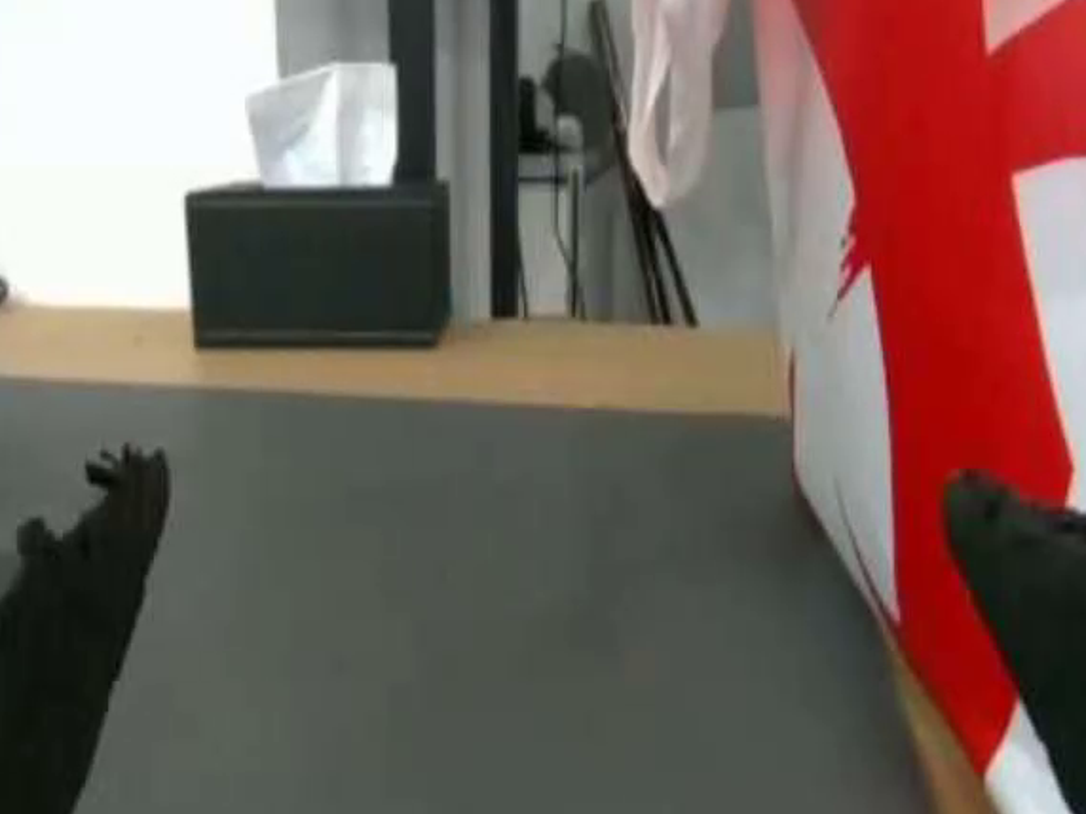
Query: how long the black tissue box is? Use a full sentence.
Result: At its longest, the black tissue box measures roughly 0.209 m.
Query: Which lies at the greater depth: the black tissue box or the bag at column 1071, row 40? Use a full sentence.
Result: Comparing the black tissue box with the bag at column 1071, row 40, the object at greater depth is the black tissue box.
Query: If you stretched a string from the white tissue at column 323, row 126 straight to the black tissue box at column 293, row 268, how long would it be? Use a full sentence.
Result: The white tissue at column 323, row 126 and the black tissue box at column 293, row 268 sit about 0.101 m from each other.
